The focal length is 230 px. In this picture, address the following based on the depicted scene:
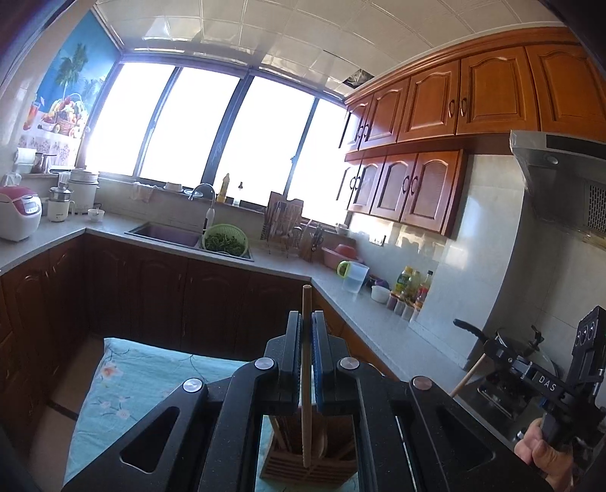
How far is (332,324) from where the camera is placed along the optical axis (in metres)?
1.182

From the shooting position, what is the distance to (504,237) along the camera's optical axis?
65.6 cm

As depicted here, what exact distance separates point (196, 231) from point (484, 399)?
1.839 metres

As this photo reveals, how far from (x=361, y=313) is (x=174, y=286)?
0.947 m

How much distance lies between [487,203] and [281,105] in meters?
1.646

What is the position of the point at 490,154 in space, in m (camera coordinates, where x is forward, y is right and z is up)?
(0.744, 0.841, 0.477)

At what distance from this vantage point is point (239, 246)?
152.4cm

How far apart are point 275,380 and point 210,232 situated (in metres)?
1.586

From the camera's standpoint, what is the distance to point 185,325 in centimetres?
114.2

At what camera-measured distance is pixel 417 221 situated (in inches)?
44.89

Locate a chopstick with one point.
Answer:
(306, 379)

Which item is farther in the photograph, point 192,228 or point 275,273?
point 192,228

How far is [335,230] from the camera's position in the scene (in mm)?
1975

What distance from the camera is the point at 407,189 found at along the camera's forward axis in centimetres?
125.2

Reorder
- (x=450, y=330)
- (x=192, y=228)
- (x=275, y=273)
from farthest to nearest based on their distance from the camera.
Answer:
(x=192, y=228)
(x=275, y=273)
(x=450, y=330)

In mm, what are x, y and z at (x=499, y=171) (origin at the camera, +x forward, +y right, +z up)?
(702, 830, 375)

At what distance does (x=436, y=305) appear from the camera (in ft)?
3.167

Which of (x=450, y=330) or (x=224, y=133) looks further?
(x=224, y=133)
